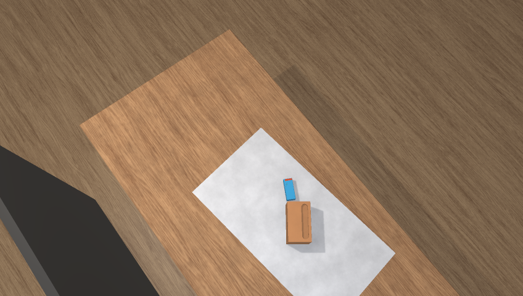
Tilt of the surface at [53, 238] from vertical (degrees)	0
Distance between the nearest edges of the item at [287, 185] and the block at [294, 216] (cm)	1.1
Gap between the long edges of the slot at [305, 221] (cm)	1.8
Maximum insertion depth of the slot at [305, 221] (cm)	0.7
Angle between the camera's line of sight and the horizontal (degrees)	72
